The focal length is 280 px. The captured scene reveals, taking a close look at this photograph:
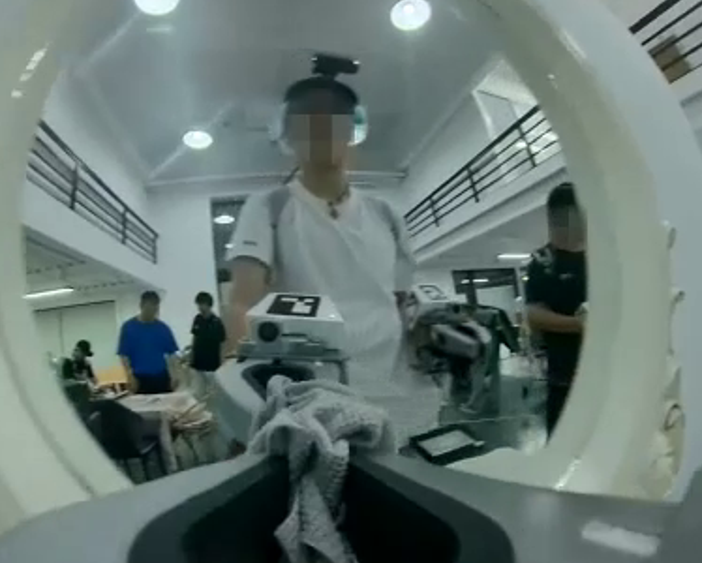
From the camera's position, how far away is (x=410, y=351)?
1.980 feet

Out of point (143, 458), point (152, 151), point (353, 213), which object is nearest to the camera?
point (353, 213)

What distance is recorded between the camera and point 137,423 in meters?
1.363

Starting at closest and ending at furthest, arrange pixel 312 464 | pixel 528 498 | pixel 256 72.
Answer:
pixel 528 498
pixel 312 464
pixel 256 72

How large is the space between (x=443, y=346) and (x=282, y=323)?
1.286 ft

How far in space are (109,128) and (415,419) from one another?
5.285 m

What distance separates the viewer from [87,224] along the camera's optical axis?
2606 mm

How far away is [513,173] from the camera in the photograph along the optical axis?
13.392 ft

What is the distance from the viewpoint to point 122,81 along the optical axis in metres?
2.678

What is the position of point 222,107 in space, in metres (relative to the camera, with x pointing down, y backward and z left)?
(-2.776, -3.851, 1.889)

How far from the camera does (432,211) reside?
5755 mm

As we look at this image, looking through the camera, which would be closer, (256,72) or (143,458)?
(143,458)

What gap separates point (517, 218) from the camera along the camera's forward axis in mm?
3973

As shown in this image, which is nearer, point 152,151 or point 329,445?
point 329,445

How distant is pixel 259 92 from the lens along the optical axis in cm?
380.5

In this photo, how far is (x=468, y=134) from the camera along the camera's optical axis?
15.204 feet

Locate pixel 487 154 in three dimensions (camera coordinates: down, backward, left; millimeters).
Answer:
(-2075, -4407, -2233)

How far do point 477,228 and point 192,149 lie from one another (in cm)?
512.7

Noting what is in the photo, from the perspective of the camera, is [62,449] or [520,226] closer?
[62,449]

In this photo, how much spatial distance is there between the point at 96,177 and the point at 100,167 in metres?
0.308

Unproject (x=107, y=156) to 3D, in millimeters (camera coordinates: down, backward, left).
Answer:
(-2002, -3178, 3486)

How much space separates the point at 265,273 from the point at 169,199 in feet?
19.488

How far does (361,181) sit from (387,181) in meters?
0.658
